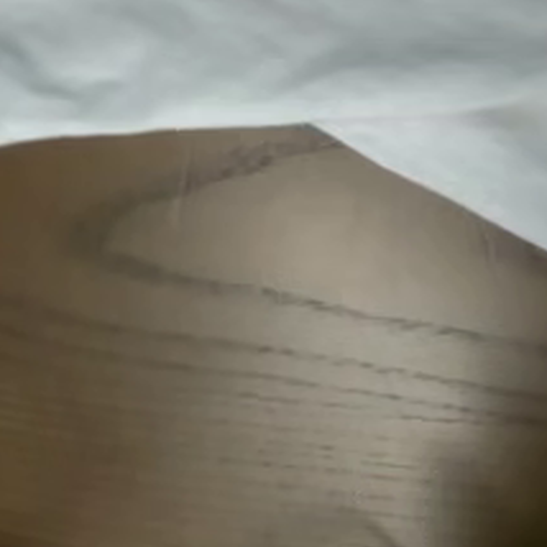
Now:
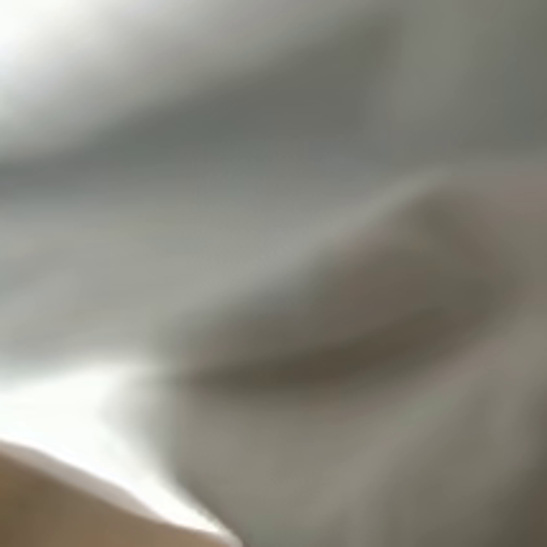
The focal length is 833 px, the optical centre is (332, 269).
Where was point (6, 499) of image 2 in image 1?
[75, 199]
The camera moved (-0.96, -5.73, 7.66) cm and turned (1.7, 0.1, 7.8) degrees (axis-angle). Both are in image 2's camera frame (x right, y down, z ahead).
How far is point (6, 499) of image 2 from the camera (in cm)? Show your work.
Match in image 1: (75, 199)
Lens distortion: small
With the camera's turn undone = (75, 199) rotated by (-1.7, -0.1, -7.8) degrees = (68, 259)
Parallax in y = 259 - 499 = -240 px
Pixels from centre = 259 - 269 = -10 px
Depth = (focal length · move down - pixels from centre · move ahead) / parallax = (833 · (-5.73) - (-10) · 7.66) / (-240) = (-4773.09 - (-76.6)) / (-240) = -4696.49 / (-240) = 19.6 cm
